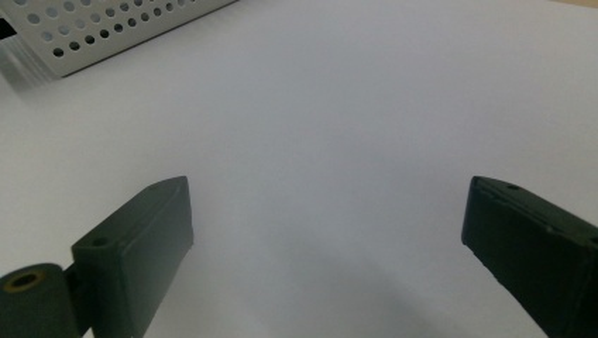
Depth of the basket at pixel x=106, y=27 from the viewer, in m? 0.302
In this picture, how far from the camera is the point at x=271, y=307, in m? 0.136
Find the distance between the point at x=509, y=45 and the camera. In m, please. 0.249
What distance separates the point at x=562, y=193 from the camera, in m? 0.156
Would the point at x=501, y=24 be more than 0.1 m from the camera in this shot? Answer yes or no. Yes
